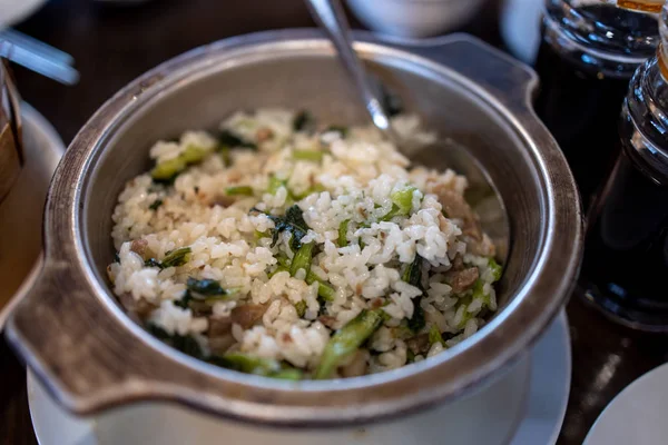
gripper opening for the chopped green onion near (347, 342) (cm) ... 0.9
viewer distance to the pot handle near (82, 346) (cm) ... 26.5
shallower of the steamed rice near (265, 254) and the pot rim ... pot rim
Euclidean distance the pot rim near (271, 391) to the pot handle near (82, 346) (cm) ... 5.9
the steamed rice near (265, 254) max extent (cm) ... 14.1
